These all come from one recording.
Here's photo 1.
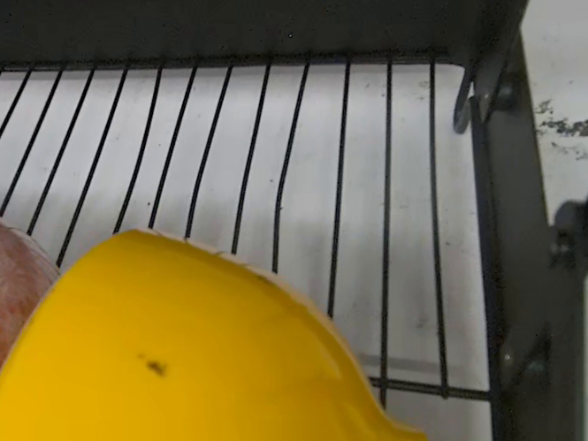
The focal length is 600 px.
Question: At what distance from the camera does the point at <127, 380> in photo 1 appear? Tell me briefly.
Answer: Depth: 0.080 m.

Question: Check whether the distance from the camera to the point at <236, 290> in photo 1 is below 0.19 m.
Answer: yes

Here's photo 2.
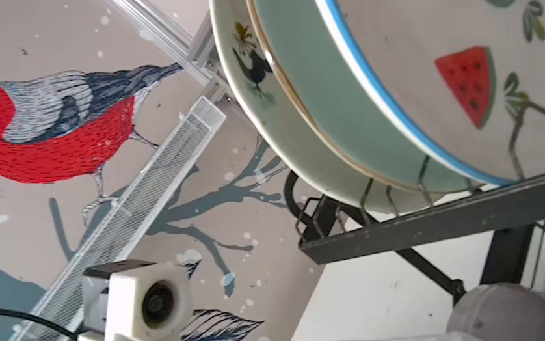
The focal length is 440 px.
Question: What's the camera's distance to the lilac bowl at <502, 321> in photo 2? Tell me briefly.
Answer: 0.276 m from the camera.

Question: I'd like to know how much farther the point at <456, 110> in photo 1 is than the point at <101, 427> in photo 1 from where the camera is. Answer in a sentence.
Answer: It's 0.202 m deeper.

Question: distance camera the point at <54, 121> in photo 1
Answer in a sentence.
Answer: Its depth is about 0.291 m.

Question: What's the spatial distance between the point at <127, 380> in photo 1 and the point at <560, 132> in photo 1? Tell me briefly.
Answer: About 0.252 m apart.

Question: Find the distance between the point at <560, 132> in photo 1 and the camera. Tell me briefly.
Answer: About 0.288 m from the camera.

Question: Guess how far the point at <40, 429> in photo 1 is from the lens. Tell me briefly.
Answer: Close to 0.074 m.

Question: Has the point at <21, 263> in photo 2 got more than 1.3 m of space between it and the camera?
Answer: no

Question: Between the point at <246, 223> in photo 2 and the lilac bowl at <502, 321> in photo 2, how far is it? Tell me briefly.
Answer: Roughly 0.619 m.

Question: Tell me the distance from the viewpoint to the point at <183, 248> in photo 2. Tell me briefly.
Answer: Close to 0.802 m.

